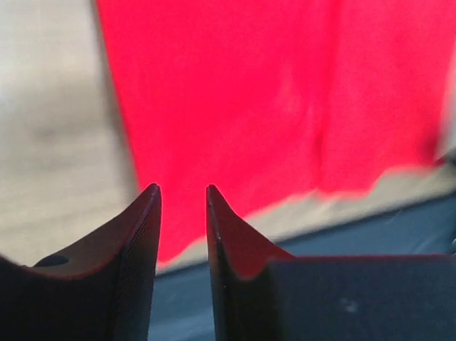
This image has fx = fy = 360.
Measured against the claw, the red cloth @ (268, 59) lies right.
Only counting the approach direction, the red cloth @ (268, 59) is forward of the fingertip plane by 9.2cm.
